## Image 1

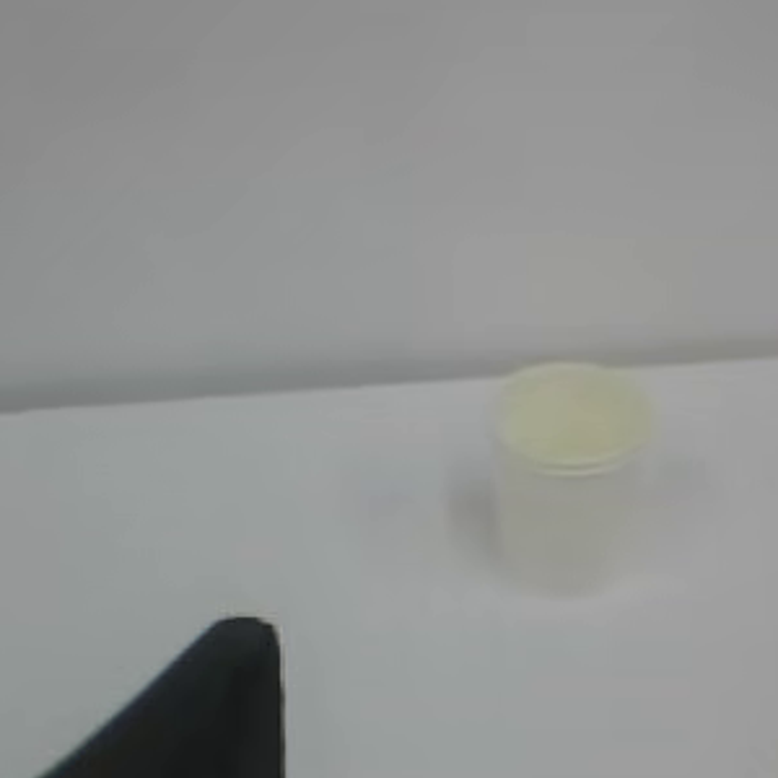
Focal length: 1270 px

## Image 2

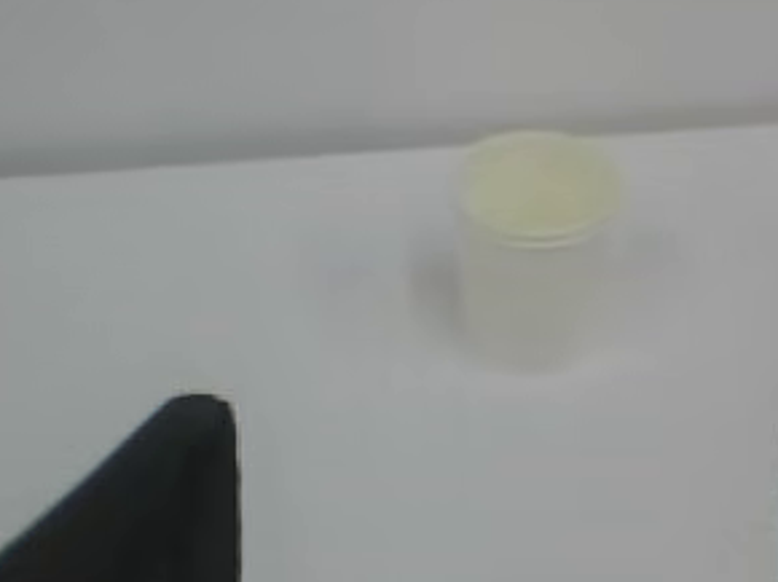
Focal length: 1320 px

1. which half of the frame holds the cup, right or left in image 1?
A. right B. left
A.
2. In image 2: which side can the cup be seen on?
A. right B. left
A.
